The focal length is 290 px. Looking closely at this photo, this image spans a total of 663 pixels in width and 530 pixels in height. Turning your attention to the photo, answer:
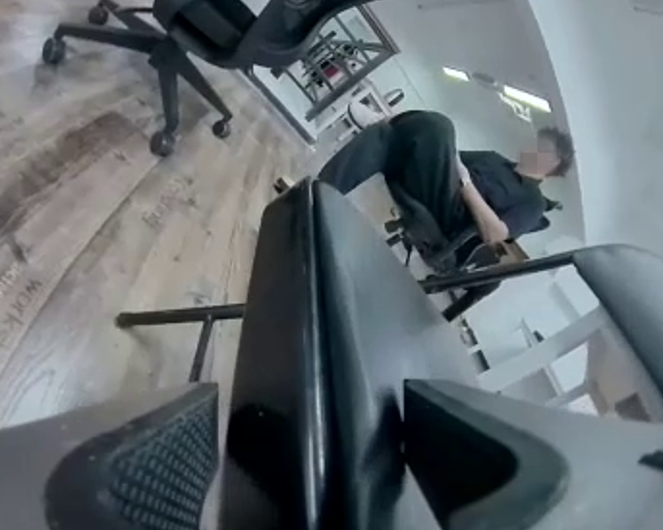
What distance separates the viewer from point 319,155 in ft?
7.637

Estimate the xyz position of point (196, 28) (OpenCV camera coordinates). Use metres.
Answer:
(-0.300, -0.531, 0.494)

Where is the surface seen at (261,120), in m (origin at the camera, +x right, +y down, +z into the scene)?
(-0.410, -0.859, 1.581)

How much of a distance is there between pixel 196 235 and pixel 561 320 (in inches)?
175.67

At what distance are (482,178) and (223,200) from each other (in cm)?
121.1

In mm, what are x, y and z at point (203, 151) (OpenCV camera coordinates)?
(-422, -373, 869)

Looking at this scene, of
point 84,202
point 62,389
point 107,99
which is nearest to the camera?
point 62,389

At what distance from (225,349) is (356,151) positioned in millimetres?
1044

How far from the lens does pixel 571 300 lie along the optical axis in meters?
3.378

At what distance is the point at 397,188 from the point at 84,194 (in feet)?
4.088

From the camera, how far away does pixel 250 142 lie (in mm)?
1248

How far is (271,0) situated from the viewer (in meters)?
0.467

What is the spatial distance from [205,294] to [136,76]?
2.583ft

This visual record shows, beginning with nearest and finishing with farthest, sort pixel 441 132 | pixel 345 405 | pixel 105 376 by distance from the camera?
pixel 345 405 → pixel 105 376 → pixel 441 132

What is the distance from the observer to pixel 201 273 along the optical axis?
61.5cm

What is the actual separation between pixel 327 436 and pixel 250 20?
2.413ft

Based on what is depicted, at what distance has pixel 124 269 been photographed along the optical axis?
17.78 inches

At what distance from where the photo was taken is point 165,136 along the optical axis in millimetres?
646

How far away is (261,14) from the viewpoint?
0.489 m

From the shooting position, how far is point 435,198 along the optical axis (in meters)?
1.290

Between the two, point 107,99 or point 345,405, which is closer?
point 345,405

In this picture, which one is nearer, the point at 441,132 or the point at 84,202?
the point at 84,202

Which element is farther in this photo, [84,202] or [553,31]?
[553,31]
